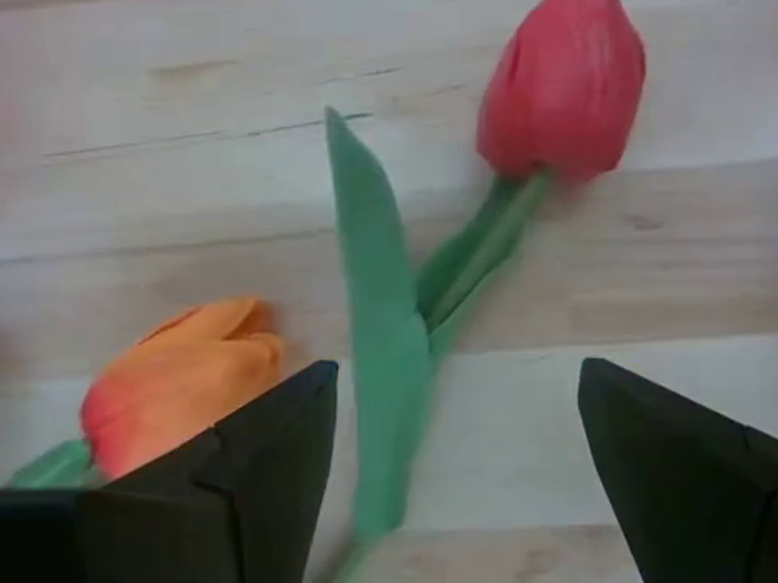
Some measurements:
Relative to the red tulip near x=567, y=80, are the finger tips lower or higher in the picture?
Lower

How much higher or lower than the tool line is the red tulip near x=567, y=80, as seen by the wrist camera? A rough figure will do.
2 inches up

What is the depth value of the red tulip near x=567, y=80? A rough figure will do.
Approx. 4 inches

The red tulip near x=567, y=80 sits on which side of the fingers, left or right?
Right

